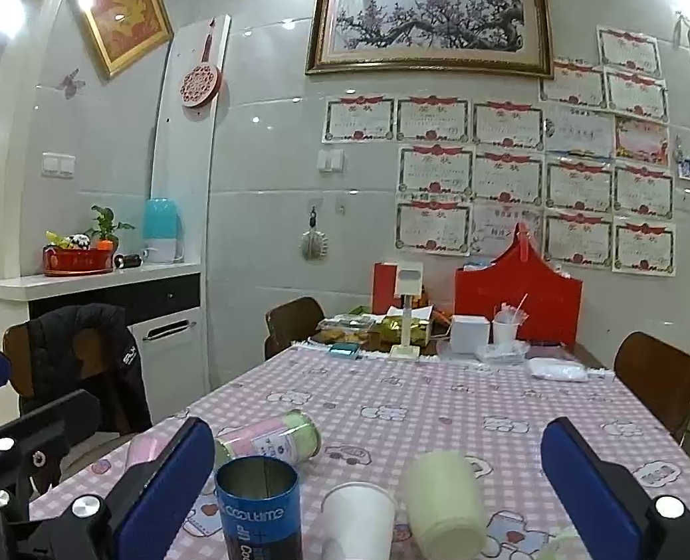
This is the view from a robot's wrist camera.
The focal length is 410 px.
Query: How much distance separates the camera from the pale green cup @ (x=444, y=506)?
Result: 308 mm
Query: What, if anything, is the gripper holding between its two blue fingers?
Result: Nothing
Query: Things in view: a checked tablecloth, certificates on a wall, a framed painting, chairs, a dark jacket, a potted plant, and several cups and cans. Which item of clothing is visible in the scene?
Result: Jacket
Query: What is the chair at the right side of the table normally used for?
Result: It is normally used for sitting on.
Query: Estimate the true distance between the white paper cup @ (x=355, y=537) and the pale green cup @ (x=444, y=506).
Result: 83 mm
